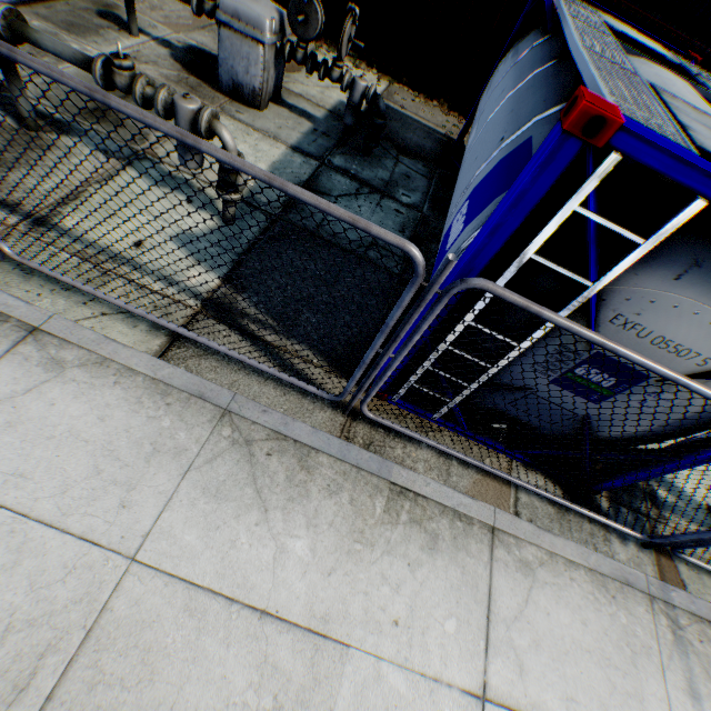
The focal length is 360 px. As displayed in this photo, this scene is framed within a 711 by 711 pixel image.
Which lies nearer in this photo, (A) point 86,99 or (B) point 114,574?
(B) point 114,574

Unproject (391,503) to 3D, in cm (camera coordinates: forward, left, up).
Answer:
(344, -35, -143)

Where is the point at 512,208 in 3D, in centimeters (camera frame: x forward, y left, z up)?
(208, -92, 86)

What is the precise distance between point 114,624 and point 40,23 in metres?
8.92

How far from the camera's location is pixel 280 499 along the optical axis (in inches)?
124

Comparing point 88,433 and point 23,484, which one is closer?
point 23,484

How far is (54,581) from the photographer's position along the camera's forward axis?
95.9 inches

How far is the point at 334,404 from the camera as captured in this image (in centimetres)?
382

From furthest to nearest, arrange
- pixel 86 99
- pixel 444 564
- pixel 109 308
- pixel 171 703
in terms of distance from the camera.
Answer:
pixel 86 99, pixel 109 308, pixel 444 564, pixel 171 703

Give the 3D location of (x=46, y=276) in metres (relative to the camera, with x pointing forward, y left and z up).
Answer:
(3.59, 3.13, 0.80)

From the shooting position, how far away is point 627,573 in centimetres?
382

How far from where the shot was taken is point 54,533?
2568 mm

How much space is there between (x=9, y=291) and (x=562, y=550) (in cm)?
610

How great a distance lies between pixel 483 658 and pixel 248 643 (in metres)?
1.95

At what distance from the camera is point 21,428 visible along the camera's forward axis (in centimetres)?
285

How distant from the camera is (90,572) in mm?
2516

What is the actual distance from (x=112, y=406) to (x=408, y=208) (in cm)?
544

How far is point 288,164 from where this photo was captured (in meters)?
5.95

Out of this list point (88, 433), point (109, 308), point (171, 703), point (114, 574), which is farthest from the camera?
point (109, 308)

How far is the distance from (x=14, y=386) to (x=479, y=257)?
12.6ft

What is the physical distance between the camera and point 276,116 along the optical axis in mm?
6688

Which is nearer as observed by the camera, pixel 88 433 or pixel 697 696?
pixel 88 433

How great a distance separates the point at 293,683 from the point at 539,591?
238cm
